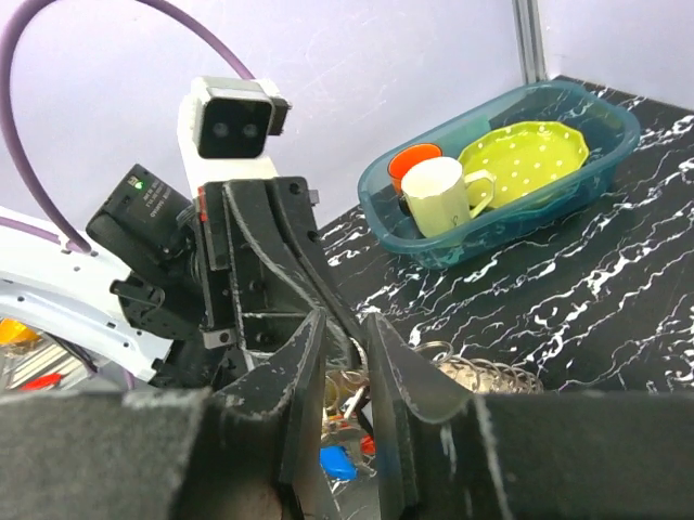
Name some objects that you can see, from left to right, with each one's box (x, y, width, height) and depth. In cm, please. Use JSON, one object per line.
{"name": "blue plastic object", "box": [358, 80, 283, 189], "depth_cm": 56.2}
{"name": "orange cup", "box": [388, 143, 54, 52], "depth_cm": 66.5}
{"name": "white mug", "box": [401, 157, 95, 80], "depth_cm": 54.5}

